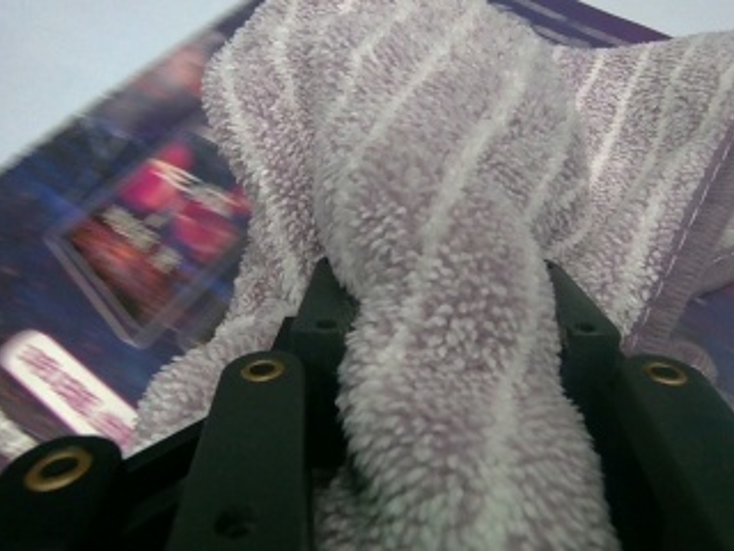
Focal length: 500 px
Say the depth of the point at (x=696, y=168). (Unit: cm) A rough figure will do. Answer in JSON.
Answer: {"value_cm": 10}
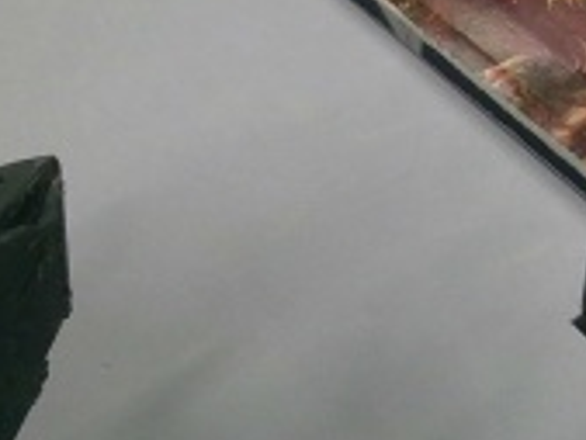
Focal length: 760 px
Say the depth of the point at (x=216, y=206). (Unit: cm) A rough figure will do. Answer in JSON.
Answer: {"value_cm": 14}
